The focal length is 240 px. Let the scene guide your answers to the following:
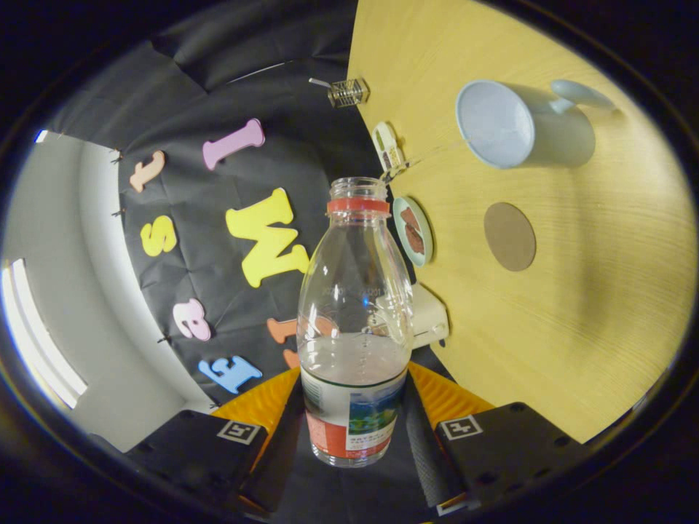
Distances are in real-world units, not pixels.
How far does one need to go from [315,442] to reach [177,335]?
1.360 meters

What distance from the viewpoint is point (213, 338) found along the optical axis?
3.247ft

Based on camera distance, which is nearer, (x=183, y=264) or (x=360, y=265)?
(x=360, y=265)

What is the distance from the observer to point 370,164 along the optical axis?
2.525 ft

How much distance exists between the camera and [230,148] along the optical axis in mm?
786

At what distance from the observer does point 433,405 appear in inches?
3.23

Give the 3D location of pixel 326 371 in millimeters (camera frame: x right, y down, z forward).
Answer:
(-10, 54, 93)

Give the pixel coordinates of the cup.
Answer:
(520, 124)

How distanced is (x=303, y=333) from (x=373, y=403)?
0.050 meters

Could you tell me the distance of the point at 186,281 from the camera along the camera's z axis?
3.095 ft

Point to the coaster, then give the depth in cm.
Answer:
[510, 237], 26.7 cm

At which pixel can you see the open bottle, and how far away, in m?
[354, 319], 0.094 m

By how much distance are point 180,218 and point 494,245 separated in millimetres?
1166

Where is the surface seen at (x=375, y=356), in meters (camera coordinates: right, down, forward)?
(0.011, 0.046, 0.093)

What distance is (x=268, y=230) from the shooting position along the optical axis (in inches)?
33.48

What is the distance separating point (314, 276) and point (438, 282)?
523mm

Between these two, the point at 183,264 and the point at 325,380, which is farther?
the point at 183,264

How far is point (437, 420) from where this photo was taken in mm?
70

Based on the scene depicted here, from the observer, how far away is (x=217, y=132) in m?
0.776

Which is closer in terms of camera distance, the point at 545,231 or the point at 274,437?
the point at 274,437
